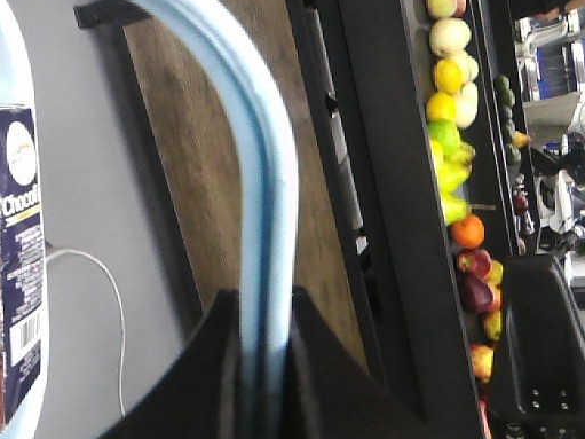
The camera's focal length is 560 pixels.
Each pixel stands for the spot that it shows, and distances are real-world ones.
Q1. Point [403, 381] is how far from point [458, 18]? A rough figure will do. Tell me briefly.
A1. Looks like 0.9 m.

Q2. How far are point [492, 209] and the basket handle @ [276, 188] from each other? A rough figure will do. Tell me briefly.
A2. Around 1.6 m.

